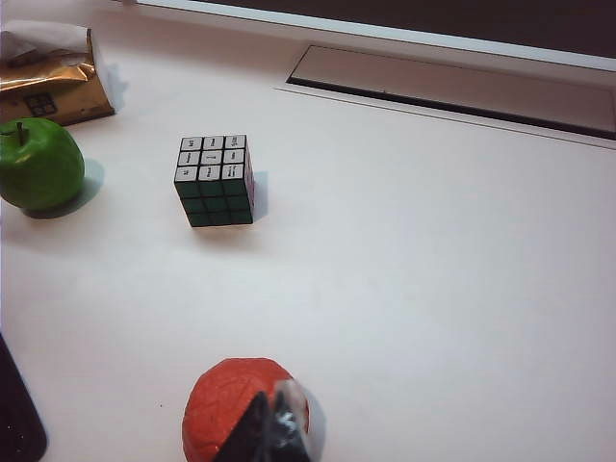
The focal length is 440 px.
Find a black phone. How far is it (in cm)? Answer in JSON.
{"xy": [22, 433], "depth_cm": 28.1}
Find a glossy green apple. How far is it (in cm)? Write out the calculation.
Location: (41, 161)
Edges: (42, 118), (42, 209)
Size in pixels = 209 - 118 = 91 px
Physical size ≈ 8.0 cm
Depth = focal length · physical size / size in pixels = 440 · 8.0 / 91 = 38.7 cm
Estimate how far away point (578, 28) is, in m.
0.50
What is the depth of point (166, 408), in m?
0.30
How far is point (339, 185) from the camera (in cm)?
42.6
